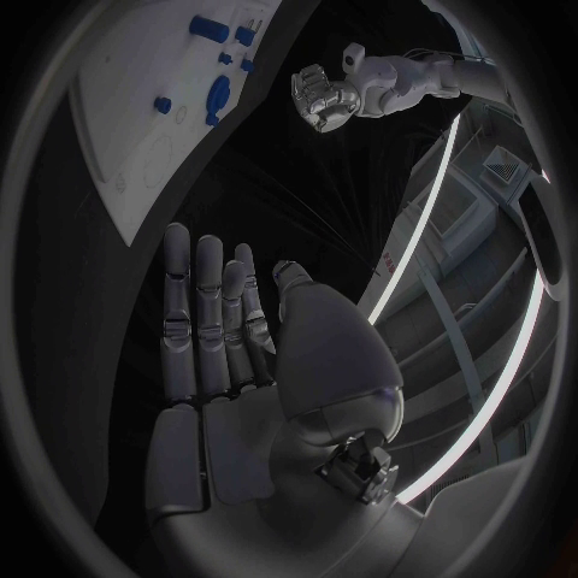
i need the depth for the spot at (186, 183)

About 11.4 inches

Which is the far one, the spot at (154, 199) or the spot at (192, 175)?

The spot at (192, 175)

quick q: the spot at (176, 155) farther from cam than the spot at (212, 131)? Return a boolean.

False

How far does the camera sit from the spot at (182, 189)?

About 11.3 inches

